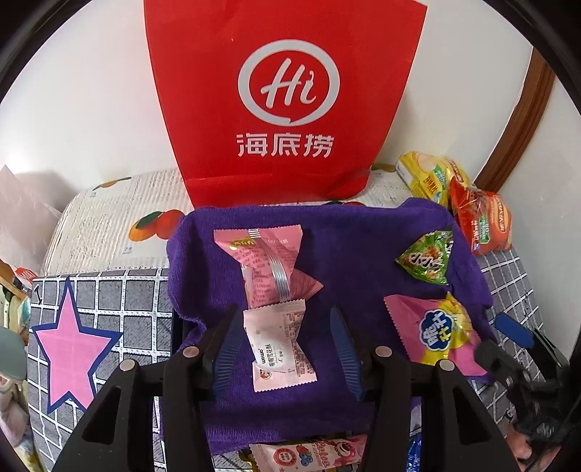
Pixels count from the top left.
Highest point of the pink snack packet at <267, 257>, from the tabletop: 66 millimeters
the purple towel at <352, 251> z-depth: 242 millimeters
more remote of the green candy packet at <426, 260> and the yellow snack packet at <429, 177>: the yellow snack packet
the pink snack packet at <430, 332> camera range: 163 millimeters
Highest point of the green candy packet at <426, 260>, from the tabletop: 62 millimeters
